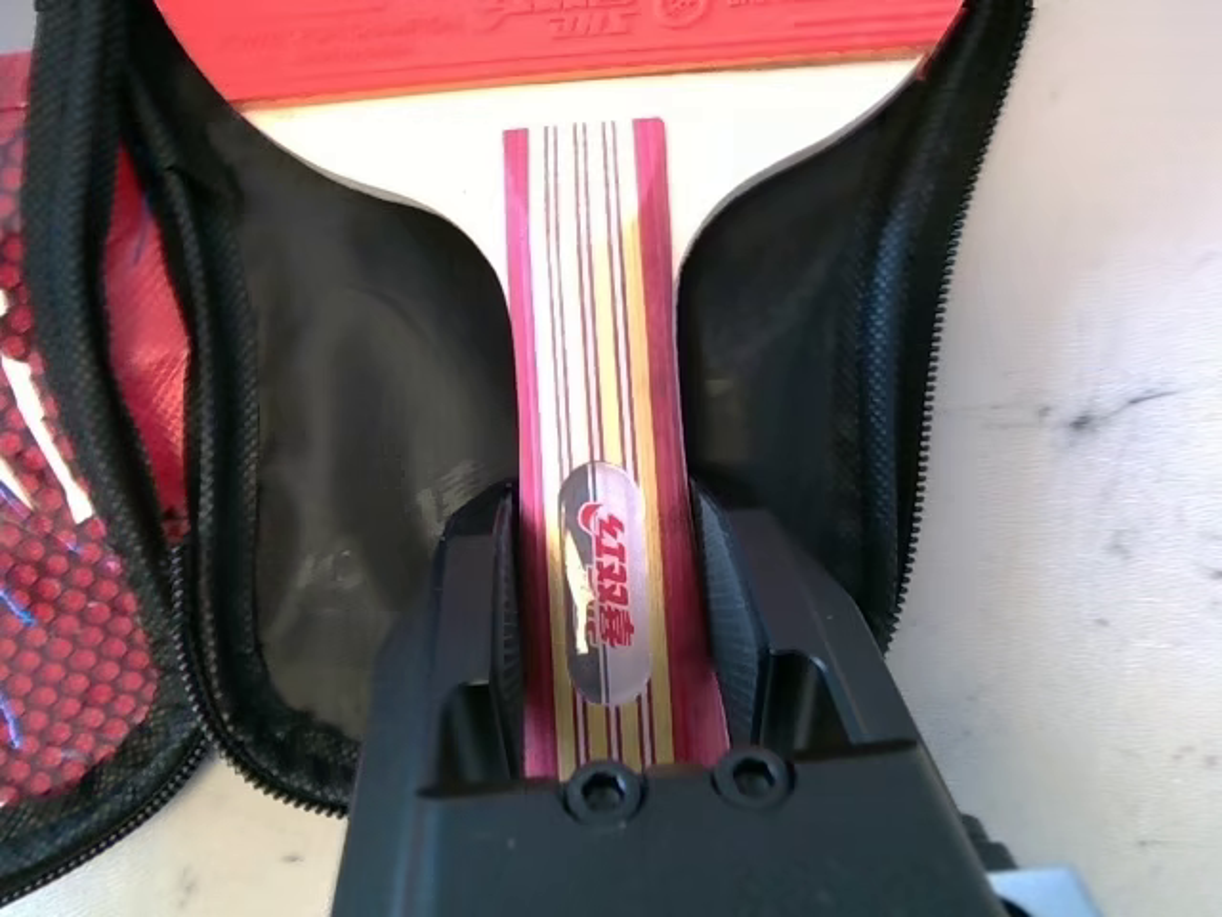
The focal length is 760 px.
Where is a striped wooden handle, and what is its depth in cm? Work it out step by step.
Position in the image: (621, 686)
Endpoints: (520, 454), (682, 441)
Span in pixels = √((682 - 520)² + (454 - 441)²) = 163 px
Physical span ≈ 2.4 cm
Depth = focal length · physical span / span in pixels = 760 · 2.4 / 163 = 11.2 cm
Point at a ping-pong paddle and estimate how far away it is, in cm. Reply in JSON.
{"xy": [545, 123], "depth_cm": 11.0}
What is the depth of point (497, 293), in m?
0.128
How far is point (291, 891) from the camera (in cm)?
14.4
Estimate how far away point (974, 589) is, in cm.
13.6
